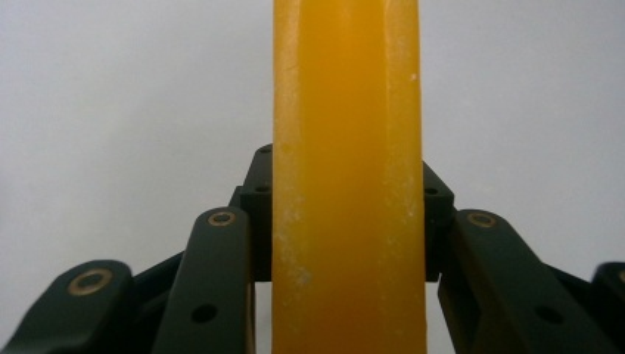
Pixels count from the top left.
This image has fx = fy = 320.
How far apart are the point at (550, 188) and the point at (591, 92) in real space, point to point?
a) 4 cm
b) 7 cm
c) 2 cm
b)
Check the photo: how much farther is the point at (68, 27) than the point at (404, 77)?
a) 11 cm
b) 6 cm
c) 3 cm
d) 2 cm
a)
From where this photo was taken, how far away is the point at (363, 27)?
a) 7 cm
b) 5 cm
a)
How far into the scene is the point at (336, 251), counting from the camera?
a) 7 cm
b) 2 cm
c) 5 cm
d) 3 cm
a)
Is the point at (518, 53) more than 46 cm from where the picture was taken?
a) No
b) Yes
a)
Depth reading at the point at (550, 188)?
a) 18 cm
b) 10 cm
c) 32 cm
a)
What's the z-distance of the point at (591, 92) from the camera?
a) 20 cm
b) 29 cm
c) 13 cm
a)
